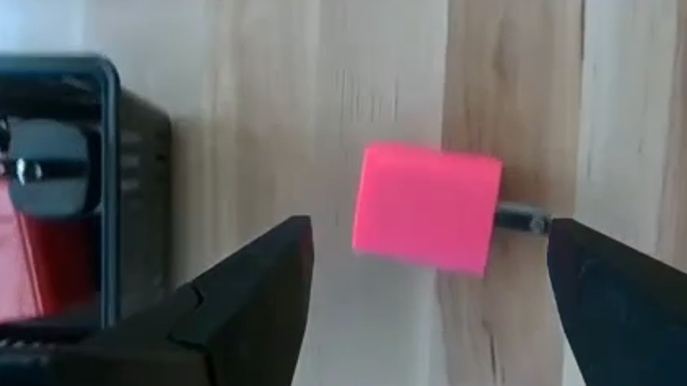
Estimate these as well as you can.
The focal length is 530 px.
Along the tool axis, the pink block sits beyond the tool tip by 4 cm.
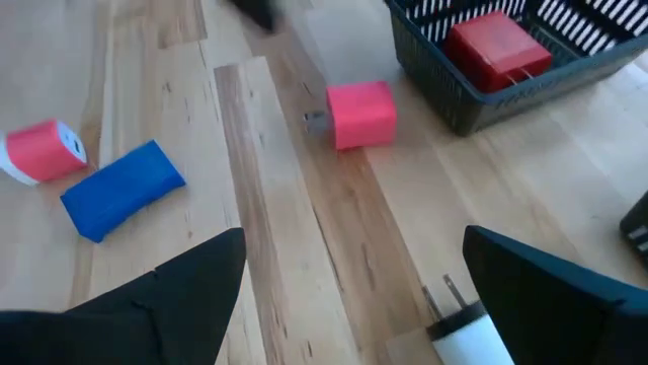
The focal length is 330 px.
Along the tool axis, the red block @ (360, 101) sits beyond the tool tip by 11 cm.
